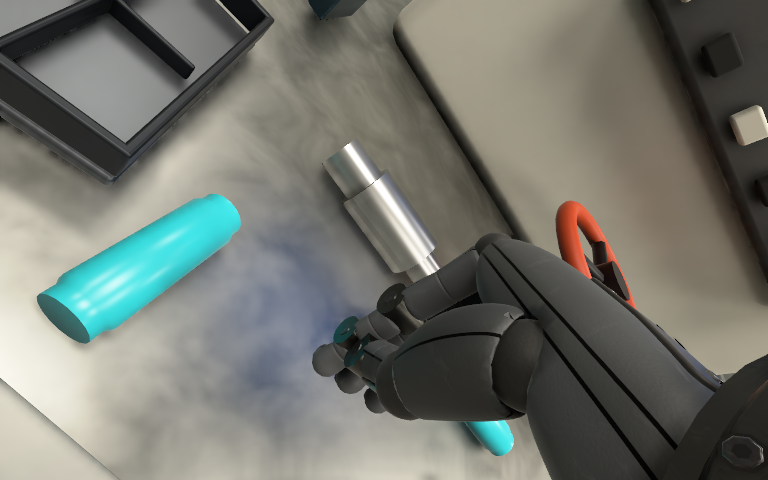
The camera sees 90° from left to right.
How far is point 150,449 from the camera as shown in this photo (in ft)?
0.559

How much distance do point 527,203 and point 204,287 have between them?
472mm

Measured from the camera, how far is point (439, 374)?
8.4 cm

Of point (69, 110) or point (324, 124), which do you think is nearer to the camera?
point (69, 110)

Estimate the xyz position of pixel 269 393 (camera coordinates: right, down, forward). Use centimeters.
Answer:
(-6.6, 8.8, 22.1)

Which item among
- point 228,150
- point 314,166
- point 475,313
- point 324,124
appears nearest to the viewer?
point 475,313

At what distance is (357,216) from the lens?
12.29 inches

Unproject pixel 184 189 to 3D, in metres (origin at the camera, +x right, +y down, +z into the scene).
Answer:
(-0.117, -0.030, 0.226)

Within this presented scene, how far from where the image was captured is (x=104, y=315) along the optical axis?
15.4 centimetres

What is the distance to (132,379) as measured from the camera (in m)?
0.175

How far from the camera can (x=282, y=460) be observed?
8.37 inches

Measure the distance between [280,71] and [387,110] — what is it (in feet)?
0.500

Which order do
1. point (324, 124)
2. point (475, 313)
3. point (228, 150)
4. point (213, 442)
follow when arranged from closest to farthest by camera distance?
point (475, 313), point (213, 442), point (228, 150), point (324, 124)

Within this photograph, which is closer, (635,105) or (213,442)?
(213,442)

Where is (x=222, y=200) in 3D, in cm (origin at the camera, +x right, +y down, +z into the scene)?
(-8.9, -2.2, 21.1)

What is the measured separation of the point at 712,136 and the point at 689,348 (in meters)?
0.342

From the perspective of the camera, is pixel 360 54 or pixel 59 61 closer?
pixel 59 61

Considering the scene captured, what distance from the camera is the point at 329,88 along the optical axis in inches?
14.82

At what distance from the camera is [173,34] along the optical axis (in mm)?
250

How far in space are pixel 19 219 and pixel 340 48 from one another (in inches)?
13.47

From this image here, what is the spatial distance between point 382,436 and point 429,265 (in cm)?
13.6

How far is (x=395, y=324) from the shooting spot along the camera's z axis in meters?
0.133

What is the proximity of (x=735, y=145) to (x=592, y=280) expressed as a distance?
0.471 m
